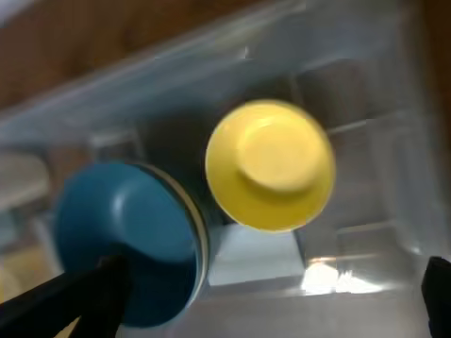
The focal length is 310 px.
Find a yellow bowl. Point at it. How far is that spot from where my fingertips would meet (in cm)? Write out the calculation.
Where the fingertips would meet: at (272, 279), depth ≈ 9.5 cm
Yellow bowl: at (270, 167), depth ≈ 32.6 cm
Ahead = object depth − fingertip depth = 32.6 − 9.5 = 23.1 cm
Right of the fingertips ≈ -0.2 cm
Down from the fingertips ≈ -3.4 cm
Distance = √(ahead² + right² + down²) = √(23.1² + (-0.2)² + (-3.4)²) = 23.3 cm
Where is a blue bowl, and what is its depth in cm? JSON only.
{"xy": [128, 233], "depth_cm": 36.5}
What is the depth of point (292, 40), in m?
0.318
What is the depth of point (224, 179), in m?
0.315
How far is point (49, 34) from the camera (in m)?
0.403
